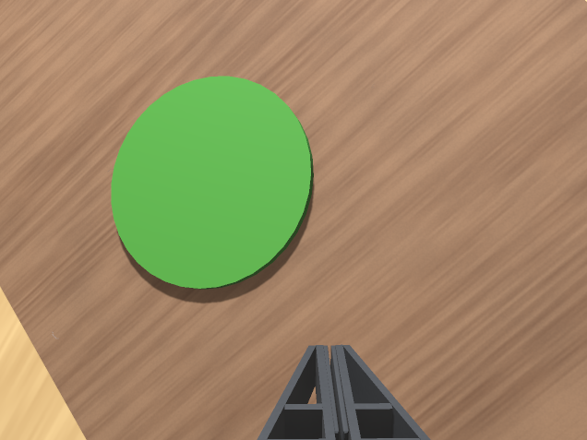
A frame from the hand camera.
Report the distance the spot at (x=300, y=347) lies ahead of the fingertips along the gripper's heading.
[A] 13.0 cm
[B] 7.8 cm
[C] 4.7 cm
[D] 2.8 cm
B
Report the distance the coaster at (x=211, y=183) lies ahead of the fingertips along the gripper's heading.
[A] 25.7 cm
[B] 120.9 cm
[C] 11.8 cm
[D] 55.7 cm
C
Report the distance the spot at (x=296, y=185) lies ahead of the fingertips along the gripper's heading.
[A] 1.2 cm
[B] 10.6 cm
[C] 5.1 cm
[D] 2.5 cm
B
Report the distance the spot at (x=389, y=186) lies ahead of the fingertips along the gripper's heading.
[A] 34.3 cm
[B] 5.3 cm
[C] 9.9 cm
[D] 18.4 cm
C
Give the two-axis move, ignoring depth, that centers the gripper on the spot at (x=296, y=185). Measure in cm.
left: 0.5 cm; up: 1.2 cm
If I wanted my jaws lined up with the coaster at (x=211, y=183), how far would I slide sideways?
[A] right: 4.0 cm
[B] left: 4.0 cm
B
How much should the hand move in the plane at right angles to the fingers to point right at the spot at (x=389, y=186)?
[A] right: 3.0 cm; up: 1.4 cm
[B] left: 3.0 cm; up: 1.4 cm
A
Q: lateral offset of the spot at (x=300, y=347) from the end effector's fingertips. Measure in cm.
left: 0.4 cm
